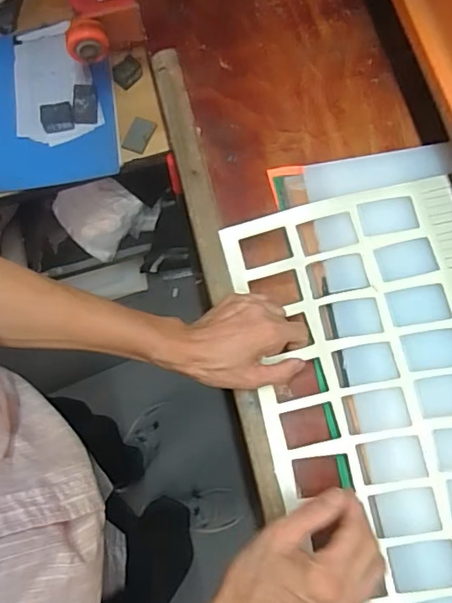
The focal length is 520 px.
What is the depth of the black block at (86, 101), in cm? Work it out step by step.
Edge pixels: (85, 84), (85, 124)
True span ~ 6.9 cm
Apparent span = 124 - 84 = 40 px
Distance = focal length * true span / apparent span = 520 * 6.9 / 40 = 89.7 cm
